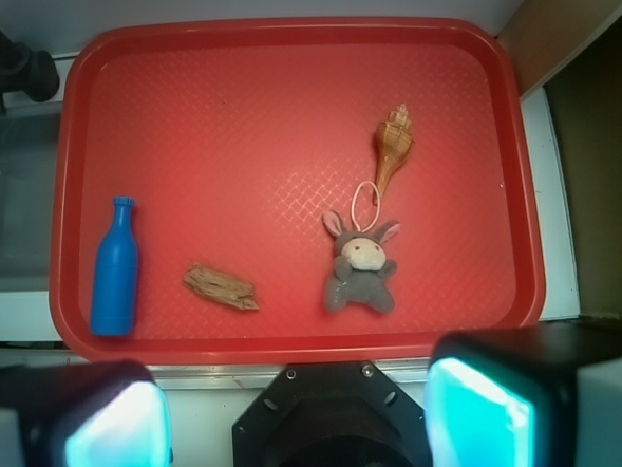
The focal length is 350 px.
How far from the camera would you say the red tray @ x=297, y=112 is (centimetres)? No need to be exact. Say it as you would aloud.

Thirty-two centimetres

Give the pixel coordinates of a blue bottle.

x=117, y=269

From the camera, how far is pixel x=449, y=303 (centimetres)? No need to be exact. Say it as you would aloud.

Thirty centimetres

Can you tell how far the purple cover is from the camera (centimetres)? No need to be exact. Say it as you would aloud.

Not found

Calculate the distance from the shell @ x=394, y=143 to pixel x=446, y=55. Measure in centimetres. No need to be exact. Say it as you would aloud.

Twelve centimetres

Give the pixel coordinates of a plush mouse.

x=360, y=272

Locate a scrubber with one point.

Not in frame

